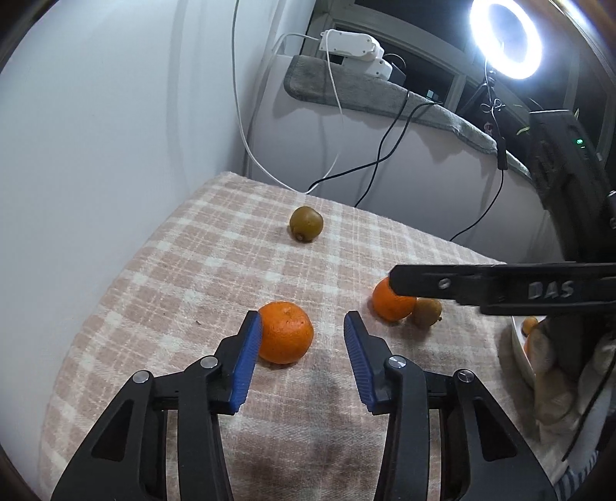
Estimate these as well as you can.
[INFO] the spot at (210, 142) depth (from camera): 0.259 meters
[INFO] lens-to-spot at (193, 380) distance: 0.066 meters
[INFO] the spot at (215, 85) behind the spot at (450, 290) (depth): 0.106 meters
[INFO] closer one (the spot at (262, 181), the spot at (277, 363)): The spot at (277, 363)
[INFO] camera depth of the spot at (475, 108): 0.776 meters
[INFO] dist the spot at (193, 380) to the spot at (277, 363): 0.071 meters
